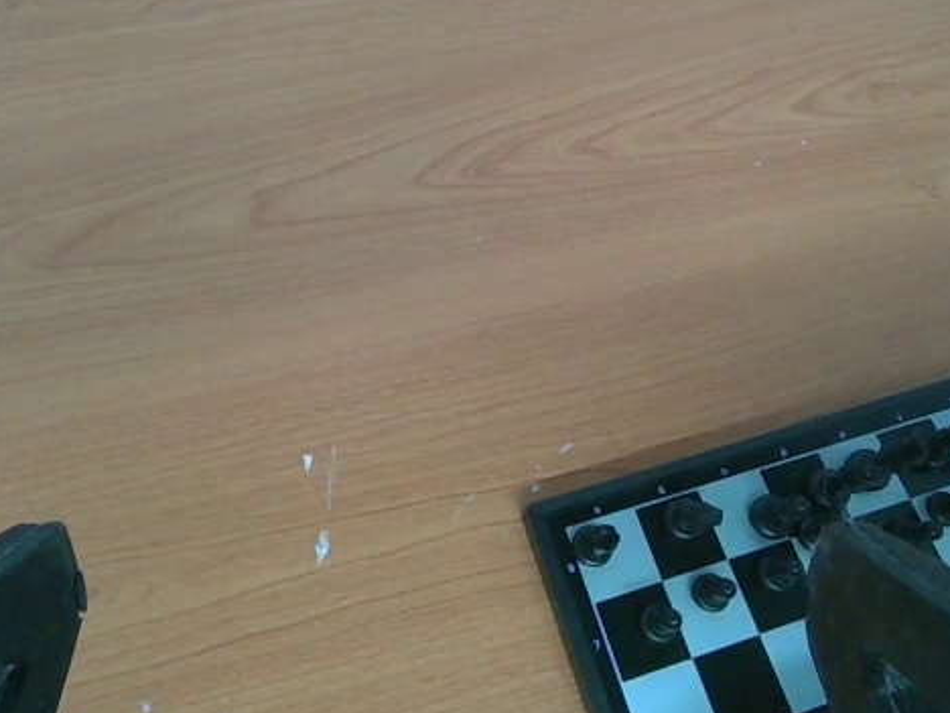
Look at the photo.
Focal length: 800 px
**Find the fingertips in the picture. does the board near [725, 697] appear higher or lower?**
Lower.

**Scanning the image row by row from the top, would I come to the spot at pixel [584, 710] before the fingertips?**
No.

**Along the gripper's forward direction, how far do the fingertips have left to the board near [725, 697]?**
5.9 inches.

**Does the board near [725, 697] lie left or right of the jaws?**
Right.

